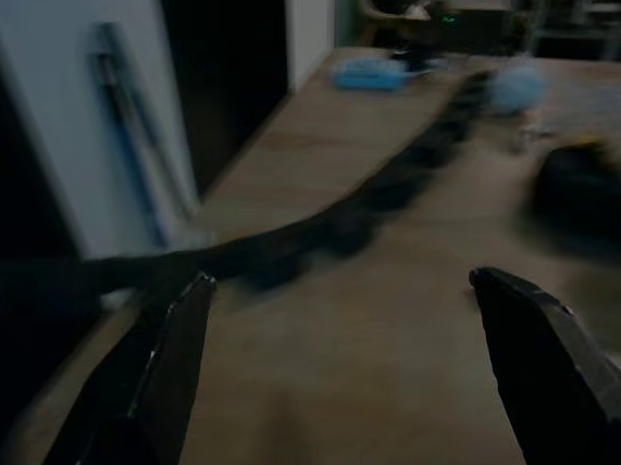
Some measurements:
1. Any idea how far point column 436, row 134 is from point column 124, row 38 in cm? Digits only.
58.8
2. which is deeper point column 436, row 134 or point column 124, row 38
point column 124, row 38
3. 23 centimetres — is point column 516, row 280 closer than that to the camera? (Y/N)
Y.
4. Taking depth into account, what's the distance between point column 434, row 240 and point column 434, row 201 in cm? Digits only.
4.6
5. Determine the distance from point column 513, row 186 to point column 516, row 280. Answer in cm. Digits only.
25.4
